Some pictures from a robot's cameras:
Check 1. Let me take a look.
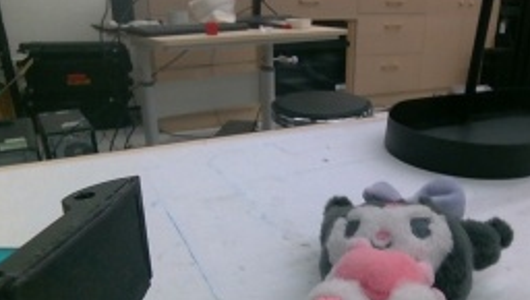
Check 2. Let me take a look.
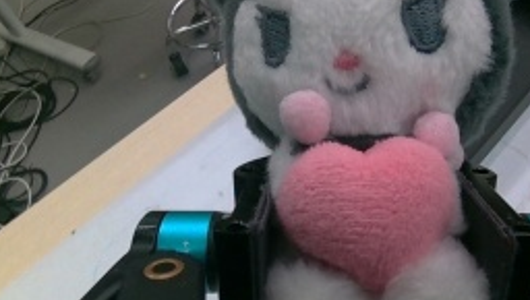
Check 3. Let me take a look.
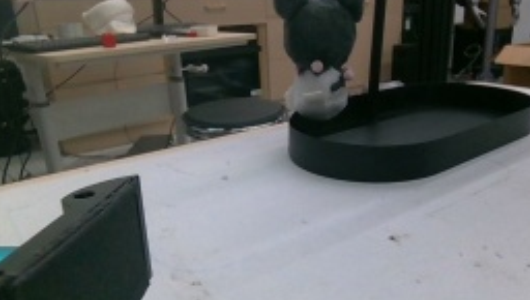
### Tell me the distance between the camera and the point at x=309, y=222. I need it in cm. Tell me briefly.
Approximately 27.7 cm.

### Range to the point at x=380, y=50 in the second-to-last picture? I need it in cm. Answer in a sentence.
That's 7.9 cm.

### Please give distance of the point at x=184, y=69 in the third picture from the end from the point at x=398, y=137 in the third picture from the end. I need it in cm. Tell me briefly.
roughly 223.0 cm

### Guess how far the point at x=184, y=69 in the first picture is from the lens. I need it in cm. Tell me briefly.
250.0 cm.

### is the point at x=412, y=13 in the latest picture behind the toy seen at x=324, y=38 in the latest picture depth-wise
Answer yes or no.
yes

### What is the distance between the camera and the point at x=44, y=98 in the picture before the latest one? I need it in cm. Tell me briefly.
Roughly 152.7 cm from the viewpoint.

